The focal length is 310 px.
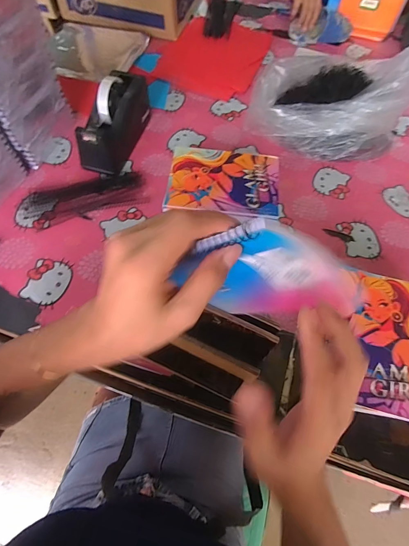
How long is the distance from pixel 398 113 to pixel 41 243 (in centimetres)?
71.7

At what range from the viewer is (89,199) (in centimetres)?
60.1

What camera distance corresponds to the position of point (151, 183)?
2.066ft

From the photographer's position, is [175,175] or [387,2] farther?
[387,2]

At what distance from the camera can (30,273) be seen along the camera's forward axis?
1.718 feet

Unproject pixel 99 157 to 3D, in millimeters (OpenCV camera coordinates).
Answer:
(-202, -223, 608)

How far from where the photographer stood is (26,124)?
0.575m

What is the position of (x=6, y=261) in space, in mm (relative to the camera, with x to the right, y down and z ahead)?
(-339, -20, 538)

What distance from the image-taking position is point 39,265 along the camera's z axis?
535mm

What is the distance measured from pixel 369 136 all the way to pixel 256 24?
1.929 feet

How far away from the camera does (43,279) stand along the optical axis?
0.523 m

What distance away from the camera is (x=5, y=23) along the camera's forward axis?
0.480 metres

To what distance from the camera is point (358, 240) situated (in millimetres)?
581

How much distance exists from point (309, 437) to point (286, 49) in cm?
100.9

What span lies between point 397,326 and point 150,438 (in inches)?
18.50

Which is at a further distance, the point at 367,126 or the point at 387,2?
the point at 387,2

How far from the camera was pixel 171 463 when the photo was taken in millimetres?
541

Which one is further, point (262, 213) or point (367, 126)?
point (367, 126)

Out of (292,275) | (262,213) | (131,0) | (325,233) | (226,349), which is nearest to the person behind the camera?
(292,275)

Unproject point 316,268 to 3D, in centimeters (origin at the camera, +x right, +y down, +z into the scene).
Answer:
(9.0, -0.3, 25.1)

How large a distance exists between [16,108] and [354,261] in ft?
2.136

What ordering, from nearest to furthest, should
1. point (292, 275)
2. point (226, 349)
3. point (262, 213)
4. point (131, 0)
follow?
point (292, 275) → point (226, 349) → point (262, 213) → point (131, 0)

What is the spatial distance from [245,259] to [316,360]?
0.310ft
